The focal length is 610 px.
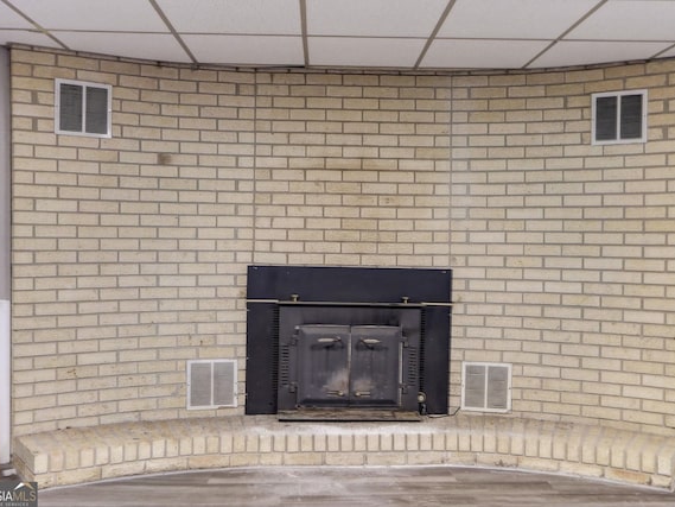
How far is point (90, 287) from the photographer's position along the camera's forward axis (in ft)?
11.8

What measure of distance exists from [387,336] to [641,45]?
2158mm

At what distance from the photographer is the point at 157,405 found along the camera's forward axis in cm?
376

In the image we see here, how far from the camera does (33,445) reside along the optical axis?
10.7 ft

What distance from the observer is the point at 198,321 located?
381cm

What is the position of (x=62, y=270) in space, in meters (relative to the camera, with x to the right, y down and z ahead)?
(-1.60, 0.10, 3.54)

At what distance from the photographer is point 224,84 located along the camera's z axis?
382 cm

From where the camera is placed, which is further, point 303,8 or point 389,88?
point 389,88

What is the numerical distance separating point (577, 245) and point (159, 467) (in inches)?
109

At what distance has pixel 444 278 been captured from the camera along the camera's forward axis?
3.84m

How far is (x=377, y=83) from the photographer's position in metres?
3.86

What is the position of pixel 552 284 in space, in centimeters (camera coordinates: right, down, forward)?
(133, 19, 376)

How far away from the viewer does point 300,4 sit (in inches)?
109

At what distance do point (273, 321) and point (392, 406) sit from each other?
905mm

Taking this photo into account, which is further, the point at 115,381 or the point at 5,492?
the point at 115,381

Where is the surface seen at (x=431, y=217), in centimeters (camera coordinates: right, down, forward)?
(60, -23, 386)

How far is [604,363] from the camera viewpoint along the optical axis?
12.0 ft

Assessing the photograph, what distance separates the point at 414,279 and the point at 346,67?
1388 millimetres

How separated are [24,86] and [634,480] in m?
4.00

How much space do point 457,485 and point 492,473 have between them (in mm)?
293

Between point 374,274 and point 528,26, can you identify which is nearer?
point 528,26
